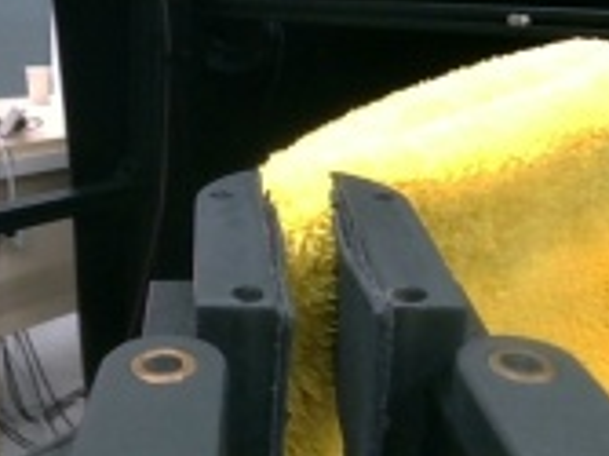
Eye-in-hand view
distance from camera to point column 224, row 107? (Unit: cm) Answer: approximately 145.3 centimetres
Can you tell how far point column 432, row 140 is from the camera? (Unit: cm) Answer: approximately 12.5 centimetres
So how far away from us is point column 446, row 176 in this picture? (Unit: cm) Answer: approximately 12.1 centimetres
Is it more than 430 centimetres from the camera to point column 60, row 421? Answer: no
